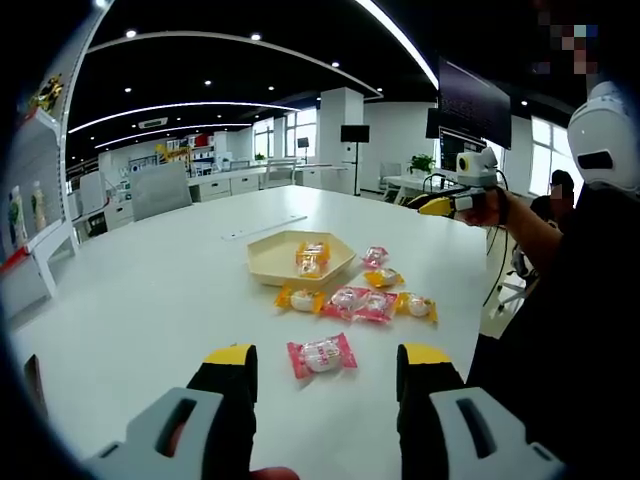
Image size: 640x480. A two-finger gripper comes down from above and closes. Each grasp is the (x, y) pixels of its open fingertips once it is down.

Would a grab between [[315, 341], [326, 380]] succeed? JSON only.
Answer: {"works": true}

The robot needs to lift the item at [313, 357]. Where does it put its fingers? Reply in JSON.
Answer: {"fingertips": [[285, 370], [351, 341]]}

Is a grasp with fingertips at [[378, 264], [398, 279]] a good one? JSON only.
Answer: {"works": false, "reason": "blocked"}

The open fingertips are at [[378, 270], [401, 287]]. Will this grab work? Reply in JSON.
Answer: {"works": true}

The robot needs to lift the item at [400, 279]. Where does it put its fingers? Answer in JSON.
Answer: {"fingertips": [[359, 281], [404, 275]]}

